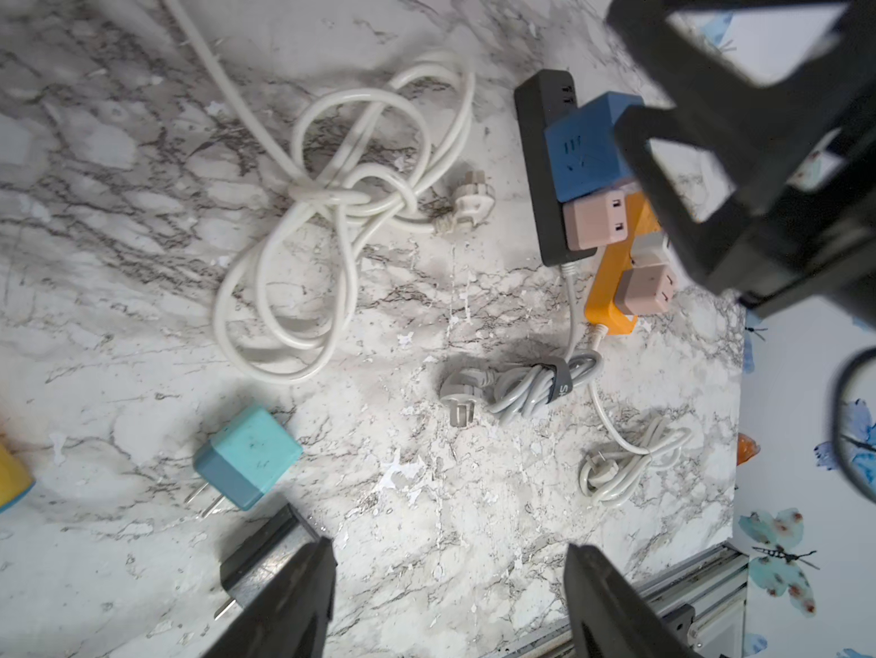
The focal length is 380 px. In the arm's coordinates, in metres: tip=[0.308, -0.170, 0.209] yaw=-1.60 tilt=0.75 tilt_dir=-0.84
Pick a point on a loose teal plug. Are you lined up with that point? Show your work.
Loose teal plug: pixel (245, 454)
Going straight down, the gripper lands at: (292, 438)
Offset right in the image ≈ -0.027 m
Offset up in the image ≈ -0.006 m
Image right, in the arm's axes = (cos(yaw), sin(yaw)) = (cos(-1.60), sin(-1.60)) = (-0.029, -1.000)
Image up, in the arm's axes = (-sin(yaw), cos(yaw)) = (1.000, -0.029)
Move = offset right · image right + offset up · image up = -0.027 · (-0.029, -1.000) + (-0.006) · (1.000, -0.029) = (-0.005, 0.027) m
Target = tip + move = (0.308, -0.170) + (-0.005, 0.027) = (0.303, -0.143) m
Distance to move = √((-0.005)² + 0.027²) = 0.027 m
Lined up (within 0.02 m)? 0.027 ≥ 0.02, so no
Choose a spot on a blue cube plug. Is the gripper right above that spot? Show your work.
Blue cube plug: pixel (584, 154)
Going straight down, the gripper lands at: (292, 438)
Offset right in the image ≈ 0.210 m
Offset up in the image ≈ 0.201 m
Image right, in the arm's axes = (cos(yaw), sin(yaw)) = (cos(-1.60), sin(-1.60)) = (-0.029, -1.000)
Image up, in the arm's axes = (-sin(yaw), cos(yaw)) = (1.000, -0.029)
Move = offset right · image right + offset up · image up = 0.210 · (-0.029, -1.000) + 0.201 · (1.000, -0.029) = (0.195, -0.216) m
Target = tip + move = (0.308, -0.170) + (0.195, -0.216) = (0.503, -0.386) m
Distance to move = √(0.195² + (-0.216)²) = 0.291 m
Lined up (within 0.02 m)? 0.291 ≥ 0.02, so no
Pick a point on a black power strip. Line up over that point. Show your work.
Black power strip: pixel (538, 177)
Going straight down, the gripper lands at: (292, 438)
Offset right in the image ≈ 0.216 m
Offset up in the image ≈ 0.204 m
Image right, in the arm's axes = (cos(yaw), sin(yaw)) = (cos(-1.60), sin(-1.60)) = (-0.029, -1.000)
Image up, in the arm's axes = (-sin(yaw), cos(yaw)) = (1.000, -0.029)
Move = offset right · image right + offset up · image up = 0.216 · (-0.029, -1.000) + 0.204 · (1.000, -0.029) = (0.198, -0.222) m
Target = tip + move = (0.308, -0.170) + (0.198, -0.222) = (0.506, -0.392) m
Distance to move = √(0.198² + (-0.222)²) = 0.297 m
Lined up to begin with (within 0.02 m)? 0.297 ≥ 0.02, so no
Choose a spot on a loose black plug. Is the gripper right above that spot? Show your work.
Loose black plug: pixel (253, 563)
Going straight down, the gripper lands at: (292, 438)
Offset right in the image ≈ -0.022 m
Offset up in the image ≈ -0.068 m
Image right, in the arm's axes = (cos(yaw), sin(yaw)) = (cos(-1.60), sin(-1.60)) = (-0.029, -1.000)
Image up, in the arm's axes = (-sin(yaw), cos(yaw)) = (1.000, -0.029)
Move = offset right · image right + offset up · image up = -0.022 · (-0.029, -1.000) + (-0.068) · (1.000, -0.029) = (-0.067, 0.024) m
Target = tip + move = (0.308, -0.170) + (-0.067, 0.024) = (0.241, -0.146) m
Distance to move = √((-0.067)² + 0.024²) = 0.071 m
Lined up (within 0.02 m)? 0.071 ≥ 0.02, so no
